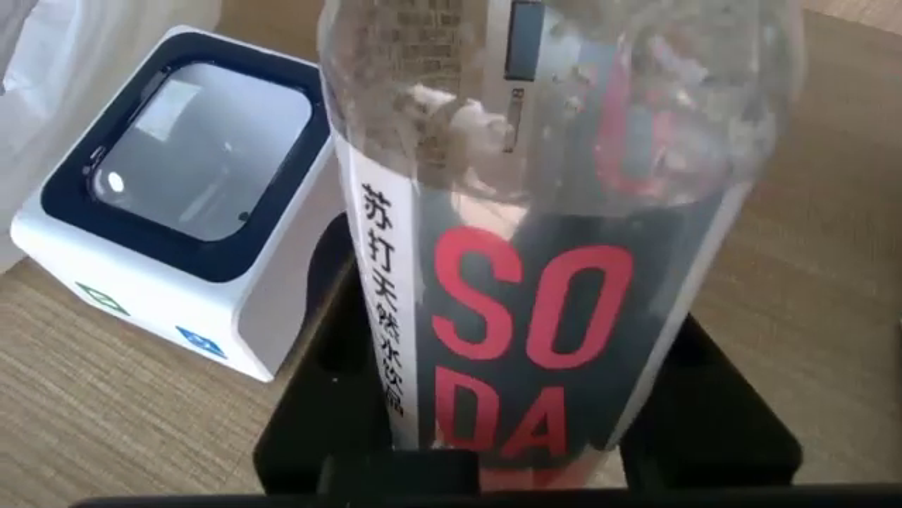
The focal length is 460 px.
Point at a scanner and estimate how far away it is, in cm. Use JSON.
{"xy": [185, 268], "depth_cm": 14.1}
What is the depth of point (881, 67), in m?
0.28
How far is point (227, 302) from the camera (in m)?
0.14
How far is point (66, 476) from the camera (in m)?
0.17
